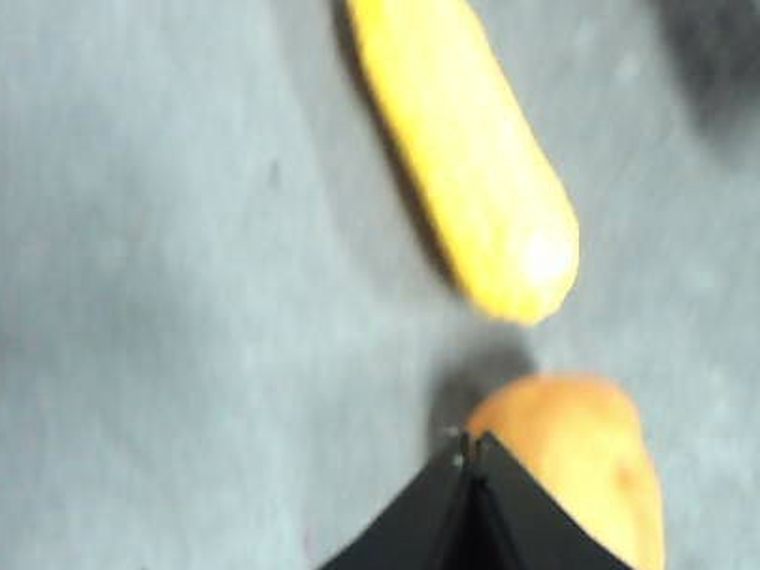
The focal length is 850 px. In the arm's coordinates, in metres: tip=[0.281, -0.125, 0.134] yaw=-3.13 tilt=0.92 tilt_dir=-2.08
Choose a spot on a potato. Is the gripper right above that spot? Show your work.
Potato: pixel (587, 476)
Going straight down, the gripper lands at: (224, 544)
Gap right in the picture ≈ 0.080 m
Gap up in the picture ≈ 0.017 m
Picture right, in the arm's axes = (cos(yaw), sin(yaw)) = (cos(-3.13), sin(-3.13)) = (-1.000, -0.012)
Picture up, in the arm's axes = (-sin(yaw), cos(yaw)) = (0.012, -1.000)
Move = gap right × picture right + gap up × picture up = 0.080 × (-1.000, -0.012) + 0.017 × (0.012, -1.000) = (-0.080, -0.018) m
New position = tip + move = (0.281, -0.125) + (-0.080, -0.018) = (0.201, -0.143) m
Length of the move = √((-0.080)² + (-0.018)²) = 0.082 m
Lined up (within 0.02 m)? 0.082 ≥ 0.02, so no
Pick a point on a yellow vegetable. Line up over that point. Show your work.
Yellow vegetable: pixel (461, 129)
Going straight down, the gripper lands at: (224, 544)
Gap right in the picture ≈ 0.047 m
Gap up in the picture ≈ 0.123 m
Picture right, in the arm's axes = (cos(yaw), sin(yaw)) = (cos(-3.13), sin(-3.13)) = (-1.000, -0.012)
Picture up, in the arm's axes = (-sin(yaw), cos(yaw)) = (0.012, -1.000)
Move = gap right × picture right + gap up × picture up = 0.047 × (-1.000, -0.012) + 0.123 × (0.012, -1.000) = (-0.046, -0.124) m
New position = tip + move = (0.281, -0.125) + (-0.046, -0.124) = (0.235, -0.249) m
Length of the move = √((-0.046)² + (-0.124)²) = 0.132 m
Lined up to begin with (within 0.02 m)? 0.132 ≥ 0.02, so no
